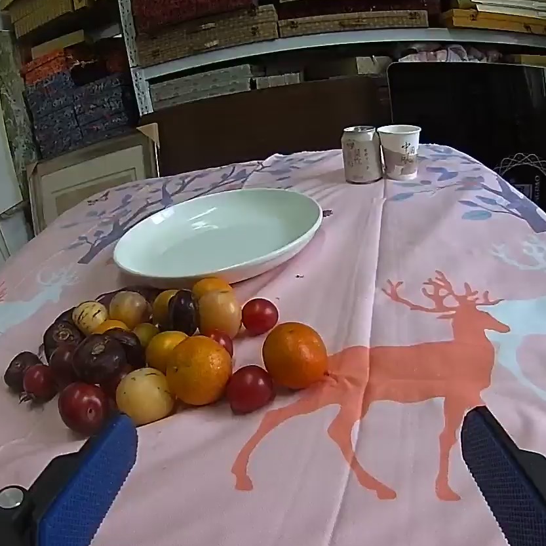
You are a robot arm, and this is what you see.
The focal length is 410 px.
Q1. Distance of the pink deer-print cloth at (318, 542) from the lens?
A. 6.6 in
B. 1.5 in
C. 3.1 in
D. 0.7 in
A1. A. 6.6 in

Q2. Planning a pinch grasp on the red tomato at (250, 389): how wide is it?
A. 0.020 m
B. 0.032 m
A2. B. 0.032 m

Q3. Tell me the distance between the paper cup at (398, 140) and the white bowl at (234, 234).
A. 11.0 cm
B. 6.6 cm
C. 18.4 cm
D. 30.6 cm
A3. D. 30.6 cm

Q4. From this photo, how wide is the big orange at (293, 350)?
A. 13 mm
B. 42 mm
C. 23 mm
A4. B. 42 mm

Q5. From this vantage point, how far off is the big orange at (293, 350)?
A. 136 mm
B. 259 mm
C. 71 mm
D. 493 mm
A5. B. 259 mm

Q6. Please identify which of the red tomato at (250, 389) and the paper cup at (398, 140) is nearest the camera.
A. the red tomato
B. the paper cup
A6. A. the red tomato

